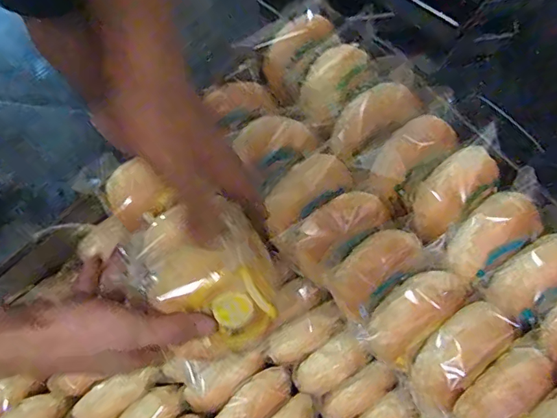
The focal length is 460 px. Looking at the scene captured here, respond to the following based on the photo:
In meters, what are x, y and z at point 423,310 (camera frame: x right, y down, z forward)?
(0.118, 0.083, 0.380)

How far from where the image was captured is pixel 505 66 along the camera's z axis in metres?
0.667

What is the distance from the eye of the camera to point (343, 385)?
465 mm

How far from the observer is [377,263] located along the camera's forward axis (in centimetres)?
40.2

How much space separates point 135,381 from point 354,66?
1.217 feet

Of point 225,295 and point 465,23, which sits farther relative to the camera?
point 465,23

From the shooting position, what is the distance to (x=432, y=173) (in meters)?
0.404

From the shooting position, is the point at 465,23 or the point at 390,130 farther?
the point at 465,23

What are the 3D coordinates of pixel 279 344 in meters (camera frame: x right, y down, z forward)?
(0.001, 0.138, 0.474)

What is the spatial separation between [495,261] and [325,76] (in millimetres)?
224

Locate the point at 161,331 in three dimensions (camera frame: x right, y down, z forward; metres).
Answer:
(-0.083, 0.088, 0.332)

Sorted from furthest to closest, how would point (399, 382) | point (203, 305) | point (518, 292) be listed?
point (399, 382) > point (518, 292) > point (203, 305)

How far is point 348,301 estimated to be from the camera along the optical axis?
421mm

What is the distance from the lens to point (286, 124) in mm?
434

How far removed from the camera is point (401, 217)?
41.2 centimetres

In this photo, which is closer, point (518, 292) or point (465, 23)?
point (518, 292)

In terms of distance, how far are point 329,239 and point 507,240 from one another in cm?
15.3

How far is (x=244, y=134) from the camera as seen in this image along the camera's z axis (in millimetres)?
433

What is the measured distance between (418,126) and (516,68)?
34.6cm

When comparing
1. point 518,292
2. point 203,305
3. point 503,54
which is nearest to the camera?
point 203,305

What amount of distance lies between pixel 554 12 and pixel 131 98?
501 millimetres

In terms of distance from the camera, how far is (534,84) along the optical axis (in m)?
0.658

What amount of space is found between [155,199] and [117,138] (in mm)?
67
